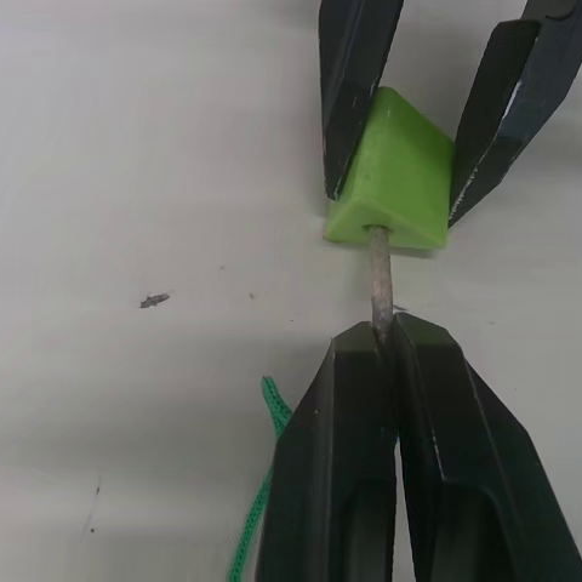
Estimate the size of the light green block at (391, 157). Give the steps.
Real size ≈ 3.1 cm
Opposite edges: (386, 226), (397, 92)
Size in the image = √((397 - 386)² + (226 - 92)²) = 134 px
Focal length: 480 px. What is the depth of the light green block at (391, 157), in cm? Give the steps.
Depth = focal length · real size / size in the image = 480 · 3.1 / 134 = 11.1 cm
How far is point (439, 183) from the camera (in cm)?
11.5
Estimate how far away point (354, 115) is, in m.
0.103
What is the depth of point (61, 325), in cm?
11.7
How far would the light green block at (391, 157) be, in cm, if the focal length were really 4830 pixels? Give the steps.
Depth = focal length · real size / size in the image = 4830 · 3.1 / 134 = 111.7 cm
